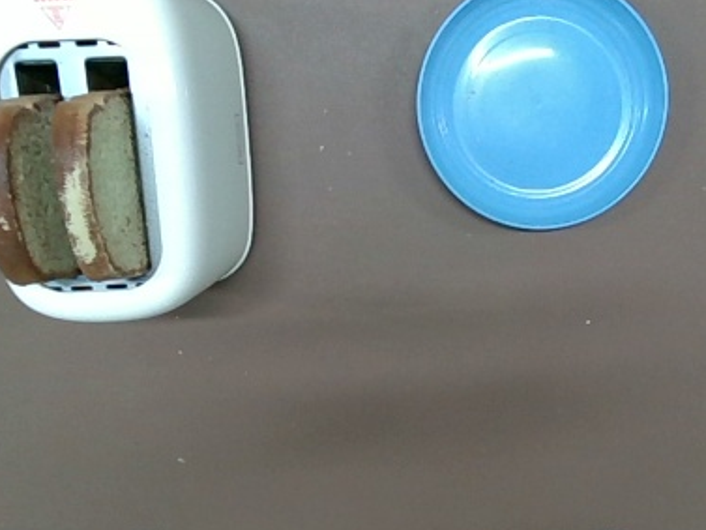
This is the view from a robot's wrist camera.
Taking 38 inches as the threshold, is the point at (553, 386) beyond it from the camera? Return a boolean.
false
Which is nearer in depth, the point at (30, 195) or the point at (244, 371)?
the point at (30, 195)
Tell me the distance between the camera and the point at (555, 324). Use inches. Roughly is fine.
24 inches
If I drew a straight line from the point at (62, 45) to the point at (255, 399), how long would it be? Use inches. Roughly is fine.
13 inches
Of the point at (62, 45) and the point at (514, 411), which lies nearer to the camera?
the point at (62, 45)
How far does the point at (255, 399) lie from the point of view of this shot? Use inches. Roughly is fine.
25 inches
